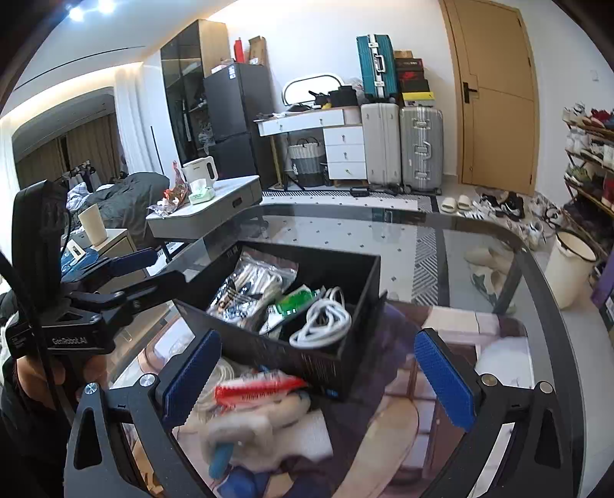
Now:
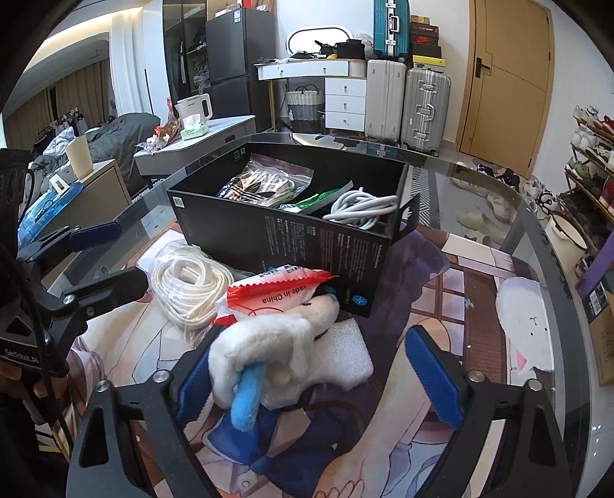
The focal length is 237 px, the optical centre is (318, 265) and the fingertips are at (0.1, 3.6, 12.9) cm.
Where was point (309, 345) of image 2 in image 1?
[267, 434]
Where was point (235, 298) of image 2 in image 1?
[221, 396]
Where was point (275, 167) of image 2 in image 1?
[264, 261]
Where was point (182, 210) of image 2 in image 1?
[185, 315]
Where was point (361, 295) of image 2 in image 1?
[333, 389]
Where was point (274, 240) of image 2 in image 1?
[258, 350]
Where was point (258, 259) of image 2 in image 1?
[251, 358]
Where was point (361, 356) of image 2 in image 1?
[323, 439]
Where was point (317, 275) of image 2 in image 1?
[287, 383]
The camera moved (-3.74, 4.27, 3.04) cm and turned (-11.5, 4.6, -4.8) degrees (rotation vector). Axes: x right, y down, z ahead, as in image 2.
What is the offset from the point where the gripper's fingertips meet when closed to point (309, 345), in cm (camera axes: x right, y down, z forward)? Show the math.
Match in image 1: (267, 434)
Lens distortion: too large to triangulate
Depth by eye ≈ 10.8 cm
Right of the camera ≈ -0.4 cm
Down from the camera ≈ 3.8 cm
From the fingertips = (right, down, depth) - fingertips = (-0.4, 3.8, 10.8) - (0.1, 3.6, 12.9) = (-0.5, 0.2, -2.1) cm
If I closed now, would that point be between the fingertips? yes
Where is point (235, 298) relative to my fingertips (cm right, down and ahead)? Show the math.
Match in image 1: (221, 396)
Lens distortion: too large to triangulate
Depth by eye ≈ 11.2 cm
Right of the camera ≈ -4.1 cm
Down from the camera ≈ 1.7 cm
From the fingertips = (right, down, depth) - fingertips = (-4.1, 1.7, 11.2) - (0.1, 3.6, 12.9) = (-4.2, -1.9, -1.7) cm
If I closed now, would that point be between the fingertips? no
